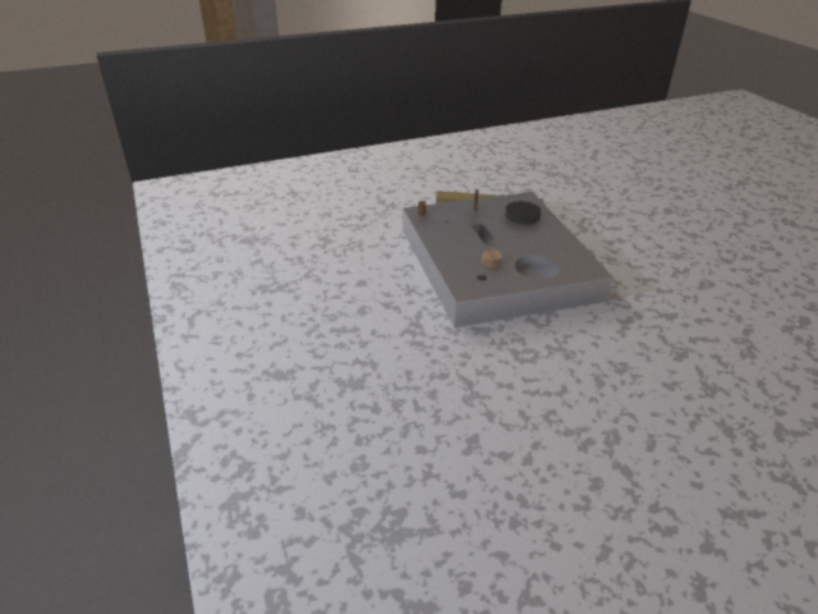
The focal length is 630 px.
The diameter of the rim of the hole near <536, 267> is 4.1 centimeters.
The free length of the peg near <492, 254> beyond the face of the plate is 0.7 centimeters.
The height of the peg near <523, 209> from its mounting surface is 0.7 centimeters.
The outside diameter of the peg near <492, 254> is 1.8 centimeters.
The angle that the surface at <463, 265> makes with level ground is 0°.
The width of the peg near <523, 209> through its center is 3.8 centimeters.
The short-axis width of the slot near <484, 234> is 1.4 centimeters.
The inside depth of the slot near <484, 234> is 1.5 centimeters.
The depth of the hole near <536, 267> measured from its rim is 1.0 centimeters.
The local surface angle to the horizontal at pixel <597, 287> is 90°.
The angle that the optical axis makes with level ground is 37°.
